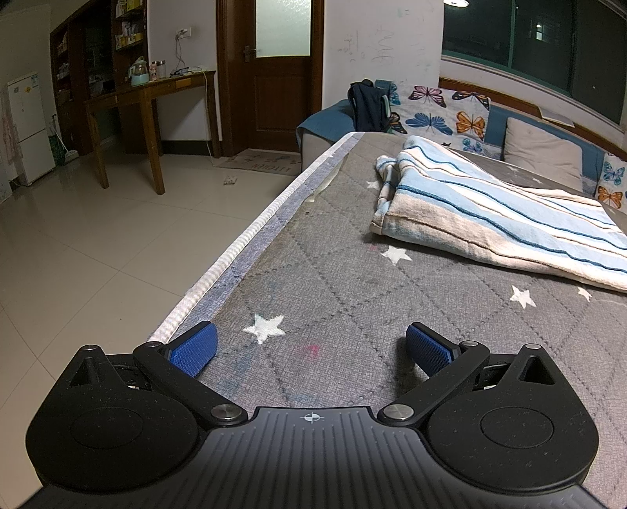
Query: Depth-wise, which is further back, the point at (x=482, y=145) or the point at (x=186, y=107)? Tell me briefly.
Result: I'd go with the point at (x=186, y=107).
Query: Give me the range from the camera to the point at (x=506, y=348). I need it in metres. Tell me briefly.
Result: Approximately 0.15 m.
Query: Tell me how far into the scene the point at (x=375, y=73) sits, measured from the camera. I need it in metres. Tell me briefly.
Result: 1.66 m.
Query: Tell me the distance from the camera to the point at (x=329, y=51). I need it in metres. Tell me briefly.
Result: 1.65 m, roughly.
